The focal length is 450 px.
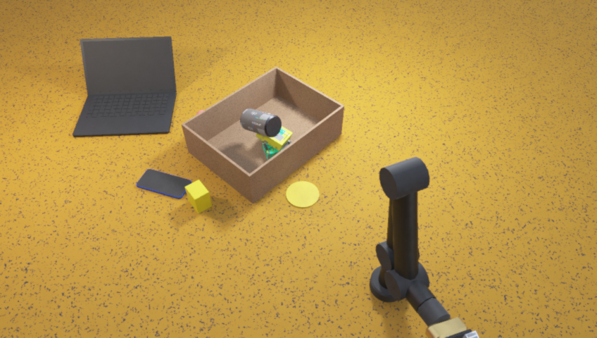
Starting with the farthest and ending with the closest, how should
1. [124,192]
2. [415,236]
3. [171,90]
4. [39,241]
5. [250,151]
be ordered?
1. [171,90]
2. [250,151]
3. [124,192]
4. [39,241]
5. [415,236]

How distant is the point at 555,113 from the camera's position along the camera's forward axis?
156.5cm

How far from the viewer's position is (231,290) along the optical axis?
112.0cm

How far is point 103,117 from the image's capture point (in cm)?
152.7

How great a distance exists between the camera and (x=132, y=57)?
62.41 inches

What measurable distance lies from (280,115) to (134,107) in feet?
1.655

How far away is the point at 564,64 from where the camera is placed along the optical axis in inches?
69.23

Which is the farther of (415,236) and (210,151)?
(210,151)

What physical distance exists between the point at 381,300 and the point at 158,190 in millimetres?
698

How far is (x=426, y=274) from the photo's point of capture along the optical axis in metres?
0.962

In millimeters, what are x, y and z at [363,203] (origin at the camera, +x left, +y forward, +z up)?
(-187, 1301, -100)

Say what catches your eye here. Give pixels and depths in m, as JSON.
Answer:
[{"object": "phone", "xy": [163, 184], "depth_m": 1.338}, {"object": "coaster", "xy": [302, 194], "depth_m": 1.318}, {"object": "block", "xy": [198, 196], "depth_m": 1.234}, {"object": "laptop", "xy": [127, 86], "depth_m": 1.608}]

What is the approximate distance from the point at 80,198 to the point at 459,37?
1556mm

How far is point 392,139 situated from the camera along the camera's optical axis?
1.477 metres

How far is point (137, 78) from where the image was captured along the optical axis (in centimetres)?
160.3

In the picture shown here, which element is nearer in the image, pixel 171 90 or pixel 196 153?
pixel 196 153

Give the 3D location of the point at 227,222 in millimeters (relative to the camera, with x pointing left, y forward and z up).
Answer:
(197, 1257, -148)

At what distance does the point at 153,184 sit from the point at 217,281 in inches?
15.02
